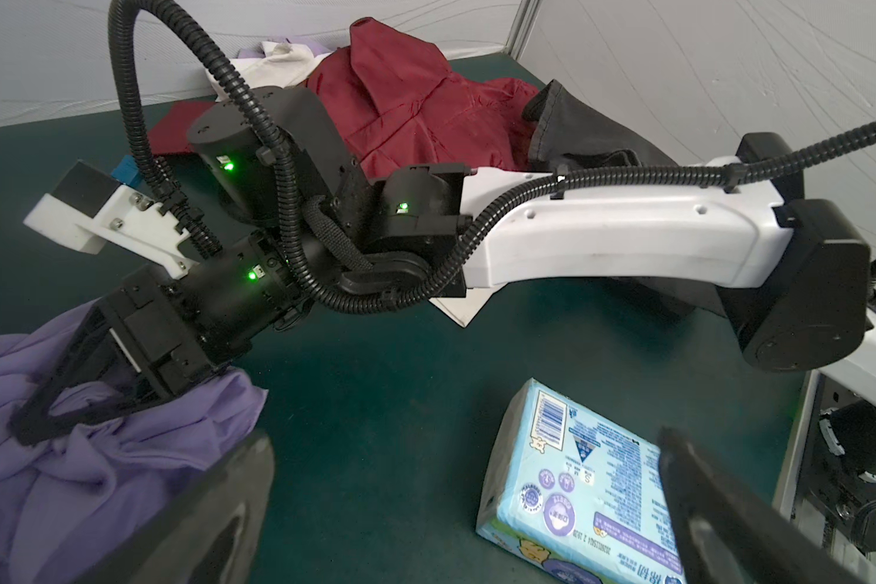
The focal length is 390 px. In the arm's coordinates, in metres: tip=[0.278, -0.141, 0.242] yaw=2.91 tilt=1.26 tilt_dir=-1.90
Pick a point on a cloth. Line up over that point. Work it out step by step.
Cloth: at (410, 113)
Where the gripper would land: (360, 582)
Error right in the image ≈ -0.018 m, after correcting for the viewing angle (in raw pixels, the point is right of the landing spot)
Error up in the image ≈ 0.398 m
Image right, in the arm's axes = (cos(yaw), sin(yaw)) = (cos(2.91), sin(2.91)) = (-0.973, 0.230)
Image up, in the arm's axes = (-sin(yaw), cos(yaw)) = (-0.230, -0.973)
Move = error right × image right + error up × image up = -0.018 × (-0.973, 0.230) + 0.398 × (-0.230, -0.973) = (-0.074, -0.391) m
Target = tip + move = (0.278, -0.141) + (-0.074, -0.391) = (0.204, -0.532) m
Length of the move = √((-0.074)² + (-0.391)²) = 0.398 m
Lined up to begin with (within 0.02 m)? 0.398 ≥ 0.02, so no
